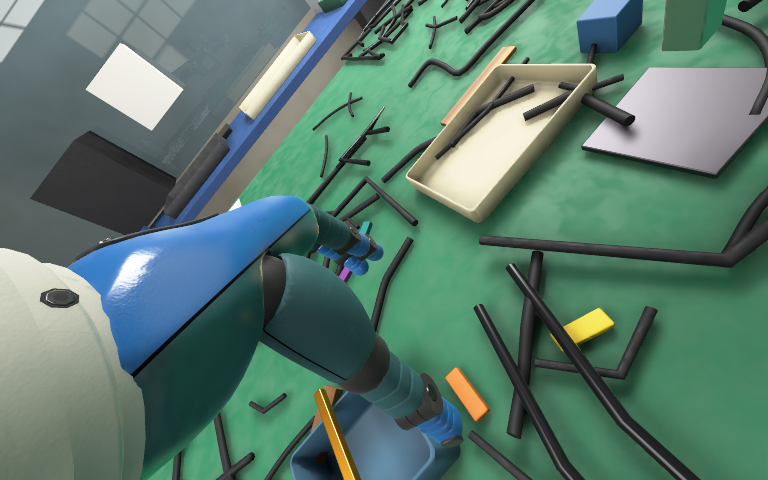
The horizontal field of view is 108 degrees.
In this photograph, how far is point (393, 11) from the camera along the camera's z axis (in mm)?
933

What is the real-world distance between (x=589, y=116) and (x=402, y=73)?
0.509 m

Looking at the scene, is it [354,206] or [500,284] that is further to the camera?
[354,206]

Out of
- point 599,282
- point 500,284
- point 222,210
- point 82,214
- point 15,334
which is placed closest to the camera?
point 15,334

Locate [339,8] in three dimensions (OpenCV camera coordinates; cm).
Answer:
(-26.7, -139.0, 168.8)

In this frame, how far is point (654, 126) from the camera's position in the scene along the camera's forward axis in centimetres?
29.7

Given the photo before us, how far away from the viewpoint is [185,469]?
0.521 metres

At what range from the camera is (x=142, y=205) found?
1982 millimetres

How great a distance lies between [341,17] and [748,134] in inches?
71.88

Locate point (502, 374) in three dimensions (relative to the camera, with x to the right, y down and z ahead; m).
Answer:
(0.121, 0.137, 0.287)

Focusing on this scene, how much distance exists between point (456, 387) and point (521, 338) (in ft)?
0.283

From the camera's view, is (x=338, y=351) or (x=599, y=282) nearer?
(x=338, y=351)

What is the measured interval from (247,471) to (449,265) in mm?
439

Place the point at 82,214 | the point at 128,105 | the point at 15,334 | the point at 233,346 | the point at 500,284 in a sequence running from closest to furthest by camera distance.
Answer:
the point at 15,334
the point at 233,346
the point at 500,284
the point at 128,105
the point at 82,214

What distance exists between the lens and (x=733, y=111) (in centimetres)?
26.2

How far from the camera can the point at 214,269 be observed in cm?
6.4

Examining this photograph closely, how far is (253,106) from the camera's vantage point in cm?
163.9

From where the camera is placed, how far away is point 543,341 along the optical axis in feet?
0.914

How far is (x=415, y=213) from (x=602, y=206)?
0.808 feet

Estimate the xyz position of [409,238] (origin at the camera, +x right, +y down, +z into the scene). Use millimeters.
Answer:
(39, -2, 434)

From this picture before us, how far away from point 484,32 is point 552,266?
0.546 meters

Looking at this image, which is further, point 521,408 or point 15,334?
point 521,408

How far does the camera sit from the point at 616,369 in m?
0.230
